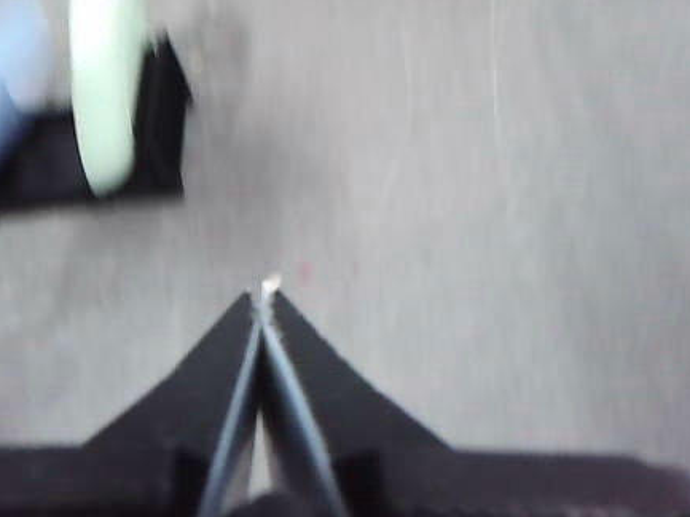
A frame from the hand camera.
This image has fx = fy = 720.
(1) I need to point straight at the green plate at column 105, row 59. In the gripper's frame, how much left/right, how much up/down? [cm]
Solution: 10.3 centimetres left, 3.1 centimetres down
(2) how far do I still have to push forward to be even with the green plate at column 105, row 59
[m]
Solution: 0.351 metres
